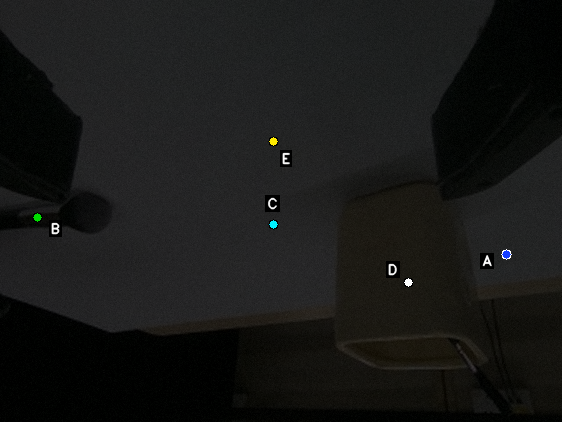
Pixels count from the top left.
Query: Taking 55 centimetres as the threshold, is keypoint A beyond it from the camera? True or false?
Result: false
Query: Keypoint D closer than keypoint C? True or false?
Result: true
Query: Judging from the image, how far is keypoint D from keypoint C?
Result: approx. 14.1 centimetres
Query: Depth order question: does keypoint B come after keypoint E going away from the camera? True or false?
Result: true
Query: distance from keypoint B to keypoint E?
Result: approx. 22.8 centimetres
